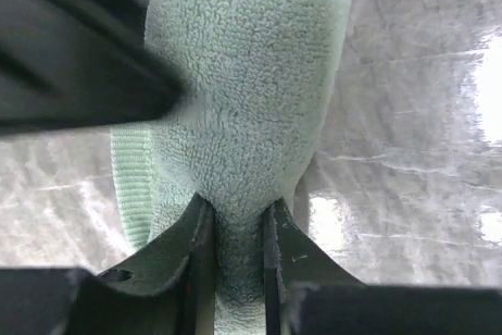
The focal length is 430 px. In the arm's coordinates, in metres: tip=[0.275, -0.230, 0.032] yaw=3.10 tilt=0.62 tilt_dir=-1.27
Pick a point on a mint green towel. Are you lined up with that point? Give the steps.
Mint green towel: at (251, 37)
Spot straight below the gripper: (264, 175)
Error right in the picture ~ 0.008 m, after correcting for the viewing angle (in raw pixels, the point is left of the landing spot)
Error up in the picture ~ 0.056 m
Picture right, in the arm's axes = (cos(yaw), sin(yaw)) = (cos(3.10), sin(3.10)) = (-0.999, 0.042)
Picture up, in the arm's axes = (-sin(yaw), cos(yaw)) = (-0.042, -0.999)
Move = error right * picture right + error up * picture up = 0.008 * (-0.999, 0.042) + 0.056 * (-0.042, -0.999) = (-0.010, -0.056) m
Goal = tip + move = (0.275, -0.230) + (-0.010, -0.056) = (0.265, -0.286) m
Distance to move = sqrt((-0.010)**2 + (-0.056)**2) = 0.057 m
Lined up (within 0.02 m)? 0.057 >= 0.02, so no
